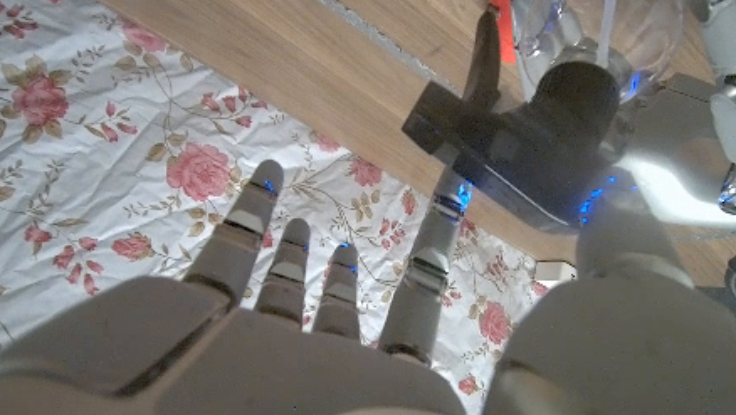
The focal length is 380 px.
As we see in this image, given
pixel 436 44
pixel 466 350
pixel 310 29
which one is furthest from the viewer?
pixel 466 350

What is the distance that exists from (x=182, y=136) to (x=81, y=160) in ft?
0.40

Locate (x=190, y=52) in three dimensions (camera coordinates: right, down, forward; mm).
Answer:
(-249, -198, 567)

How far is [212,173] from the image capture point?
0.57 meters

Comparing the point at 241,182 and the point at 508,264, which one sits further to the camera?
the point at 508,264

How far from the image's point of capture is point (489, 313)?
698 millimetres

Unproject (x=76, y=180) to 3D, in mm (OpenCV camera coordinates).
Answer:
(-366, -28, 496)

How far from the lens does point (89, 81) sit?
0.52 meters

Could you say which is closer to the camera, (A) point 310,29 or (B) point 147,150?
(A) point 310,29

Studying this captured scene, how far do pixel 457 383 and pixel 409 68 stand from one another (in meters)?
0.49

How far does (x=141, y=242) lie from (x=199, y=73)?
240 millimetres

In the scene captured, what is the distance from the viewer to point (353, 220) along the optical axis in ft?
2.10

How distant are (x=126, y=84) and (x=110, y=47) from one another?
0.05m

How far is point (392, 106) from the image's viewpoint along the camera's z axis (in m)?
0.51

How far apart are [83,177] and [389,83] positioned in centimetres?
40.2

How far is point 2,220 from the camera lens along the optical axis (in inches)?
18.12

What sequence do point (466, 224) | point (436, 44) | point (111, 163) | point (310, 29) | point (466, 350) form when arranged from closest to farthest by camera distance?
point (436, 44) < point (310, 29) < point (111, 163) < point (466, 350) < point (466, 224)

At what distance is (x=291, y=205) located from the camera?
607 mm

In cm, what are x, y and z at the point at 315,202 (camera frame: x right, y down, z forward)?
(-8.5, -0.5, 62.2)

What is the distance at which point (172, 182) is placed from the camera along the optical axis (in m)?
0.54

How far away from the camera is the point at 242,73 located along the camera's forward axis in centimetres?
56.5

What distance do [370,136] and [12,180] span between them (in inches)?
17.77

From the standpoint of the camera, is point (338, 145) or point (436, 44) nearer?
point (436, 44)
